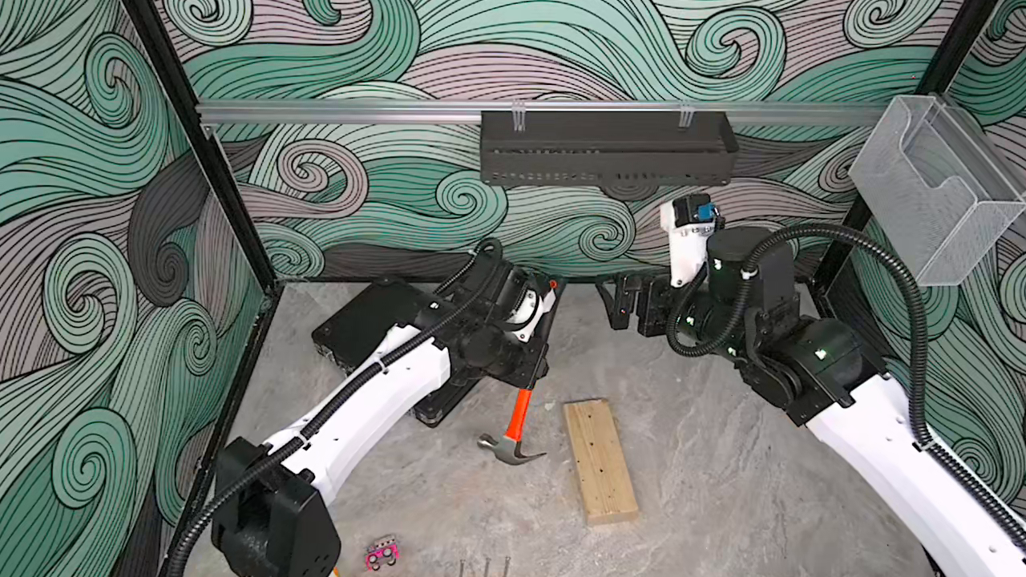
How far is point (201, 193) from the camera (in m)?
1.030
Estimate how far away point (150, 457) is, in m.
0.890
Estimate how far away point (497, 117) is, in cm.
95.3
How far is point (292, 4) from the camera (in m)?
0.853
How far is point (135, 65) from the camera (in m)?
0.857
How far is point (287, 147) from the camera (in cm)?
104.3
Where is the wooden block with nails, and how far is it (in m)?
(607, 491), 0.891 m
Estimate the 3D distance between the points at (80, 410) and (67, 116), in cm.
37.2
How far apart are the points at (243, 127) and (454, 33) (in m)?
0.411
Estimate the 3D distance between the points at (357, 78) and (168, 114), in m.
0.306
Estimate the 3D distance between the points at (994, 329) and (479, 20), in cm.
87.7
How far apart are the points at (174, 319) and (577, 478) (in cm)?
70.3
